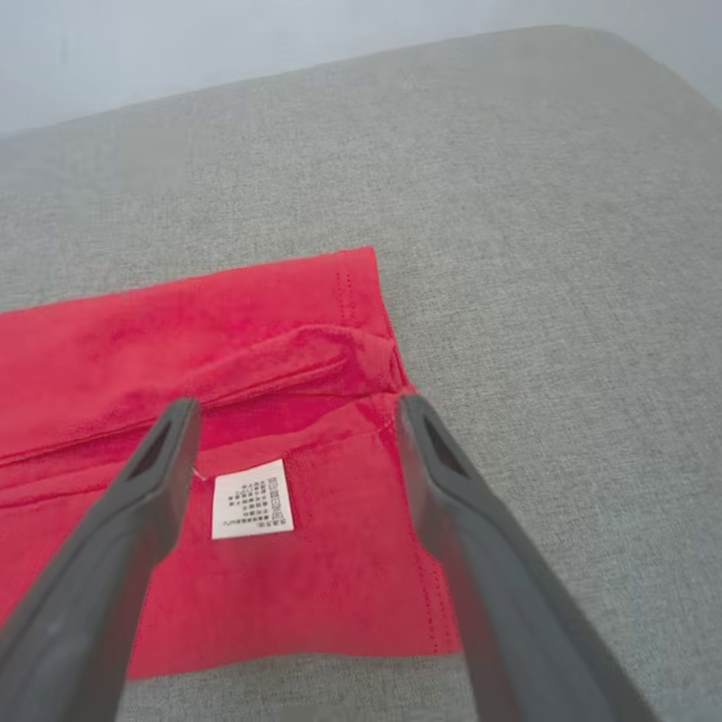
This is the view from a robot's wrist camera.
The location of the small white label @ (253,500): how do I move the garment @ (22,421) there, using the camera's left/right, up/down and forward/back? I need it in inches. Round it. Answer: Right 4 inches, down 1 inch, back 1 inch.
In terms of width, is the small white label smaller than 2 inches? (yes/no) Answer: Yes.
